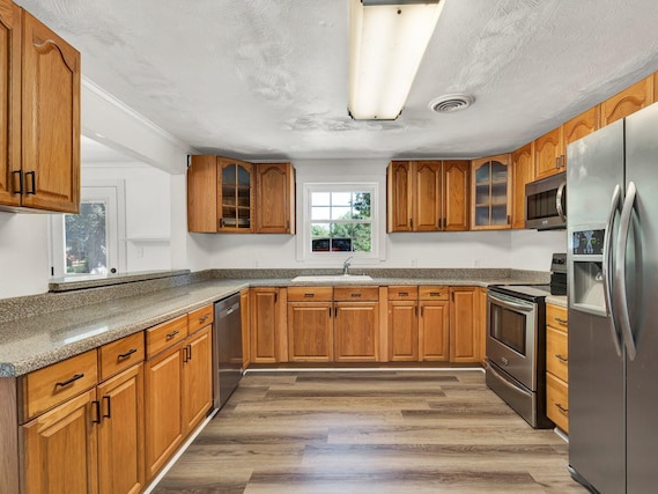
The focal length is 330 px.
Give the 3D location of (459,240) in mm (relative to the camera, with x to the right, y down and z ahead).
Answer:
(1570, -81, 3967)

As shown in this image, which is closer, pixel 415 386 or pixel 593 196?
pixel 593 196

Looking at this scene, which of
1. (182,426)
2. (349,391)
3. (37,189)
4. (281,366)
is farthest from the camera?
(281,366)

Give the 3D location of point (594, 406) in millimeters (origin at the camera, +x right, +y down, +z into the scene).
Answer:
(1302, 781, 1601)

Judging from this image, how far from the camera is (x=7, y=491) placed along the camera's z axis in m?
1.06

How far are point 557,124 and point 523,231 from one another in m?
1.30

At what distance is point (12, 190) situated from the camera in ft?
4.29

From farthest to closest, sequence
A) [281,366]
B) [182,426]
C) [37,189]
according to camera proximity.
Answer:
[281,366]
[182,426]
[37,189]

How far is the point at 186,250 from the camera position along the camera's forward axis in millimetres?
3504

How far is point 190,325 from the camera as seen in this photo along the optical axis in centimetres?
215

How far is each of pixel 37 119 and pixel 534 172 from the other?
339 centimetres

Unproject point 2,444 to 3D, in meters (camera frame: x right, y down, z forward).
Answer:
(-1.00, 0.61, 1.05)

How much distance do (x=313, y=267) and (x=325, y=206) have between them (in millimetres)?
764

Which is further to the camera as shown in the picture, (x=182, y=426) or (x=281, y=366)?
(x=281, y=366)

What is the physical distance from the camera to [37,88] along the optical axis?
1393 millimetres

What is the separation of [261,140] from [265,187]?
2.19 feet

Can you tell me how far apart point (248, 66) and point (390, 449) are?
95.9 inches

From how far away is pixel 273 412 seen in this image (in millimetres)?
2576

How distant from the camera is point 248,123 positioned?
2.75 meters

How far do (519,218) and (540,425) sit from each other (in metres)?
1.82

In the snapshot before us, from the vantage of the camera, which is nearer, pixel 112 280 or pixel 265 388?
pixel 112 280

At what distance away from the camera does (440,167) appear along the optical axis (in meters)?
3.63

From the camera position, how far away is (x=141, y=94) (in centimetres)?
224
